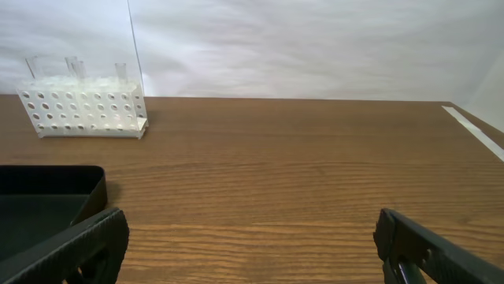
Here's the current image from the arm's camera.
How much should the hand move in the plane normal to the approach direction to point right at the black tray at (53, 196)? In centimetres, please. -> Go 26 cm to the left and 14 cm down.
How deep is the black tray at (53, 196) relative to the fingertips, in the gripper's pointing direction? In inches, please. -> 7 in or so.
